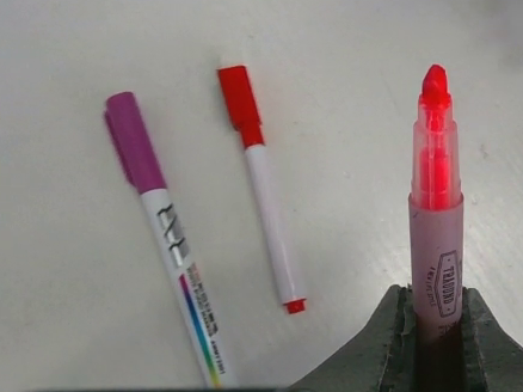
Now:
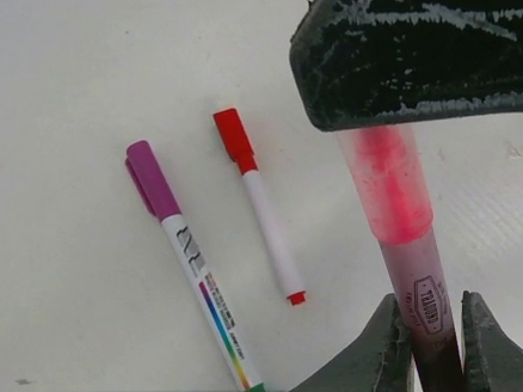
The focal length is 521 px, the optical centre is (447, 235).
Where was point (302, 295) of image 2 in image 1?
[302, 303]
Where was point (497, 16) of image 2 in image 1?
moved
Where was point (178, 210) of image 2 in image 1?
[163, 184]
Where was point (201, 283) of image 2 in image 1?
[182, 277]
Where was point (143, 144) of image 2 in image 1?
[128, 96]
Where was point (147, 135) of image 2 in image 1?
[134, 86]
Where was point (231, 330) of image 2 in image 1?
[212, 337]
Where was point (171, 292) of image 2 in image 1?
[145, 281]
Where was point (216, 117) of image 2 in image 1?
[221, 74]
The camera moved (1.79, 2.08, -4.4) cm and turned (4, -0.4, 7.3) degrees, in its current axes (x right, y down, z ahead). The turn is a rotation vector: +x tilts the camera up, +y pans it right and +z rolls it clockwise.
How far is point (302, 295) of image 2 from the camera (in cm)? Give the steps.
In image 1: (302, 303)
Lens distortion: small
Without the rotation = (302, 303) rotated by (-4, 0.4, -7.3) degrees = (316, 358)
Shift in y = 358 - 295 = 63 px
Pixels from centre = 358 - 235 = 123 px
Depth = (focal length * move down - pixels from centre * move ahead) / shift = (521 * 2.08 - 123 * (-4.4)) / 63 = (1083.68 - (-541.2)) / 63 = 1624.88 / 63 = 25.8 cm
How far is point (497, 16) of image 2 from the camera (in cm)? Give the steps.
In image 1: it moved, so can't triangulate
Depth by eye ≈ 6.4 cm
